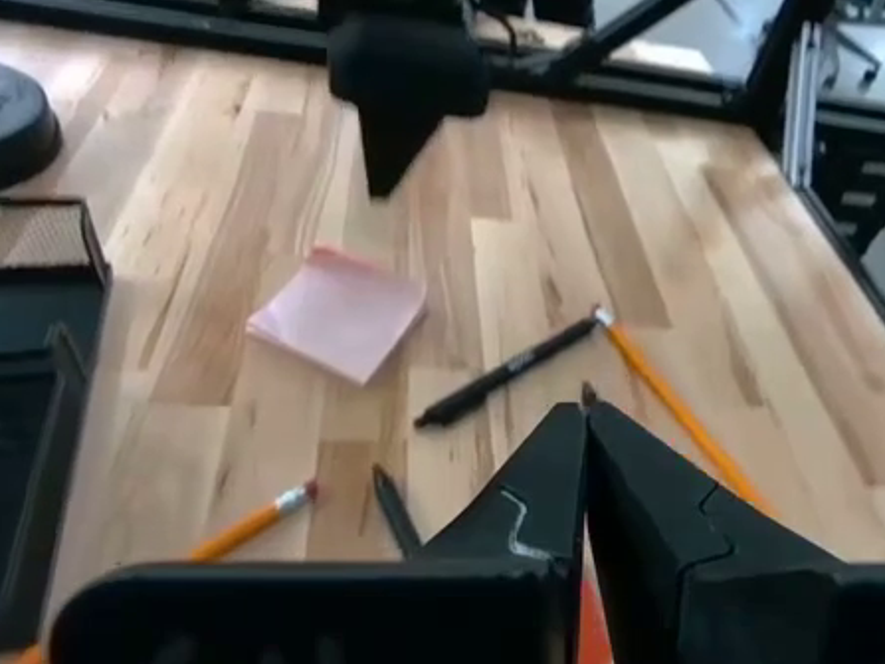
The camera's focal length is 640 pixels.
Prompt: Looking at the image, how far left or right of the fingertips is the orange pencil @ column 297, row 496? Roughly is fine.
Response: Left 119 millimeters.

Prompt: How far back from the lens is the orange pencil @ column 297, row 496? Roughly is fine.
Response: 291 millimeters.

Prompt: Where is the orange pencil @ column 297, row 496 vertically relative to where my hand is pointing, in the wrist camera image? Roughly is fine.
Response: Down 117 millimeters.

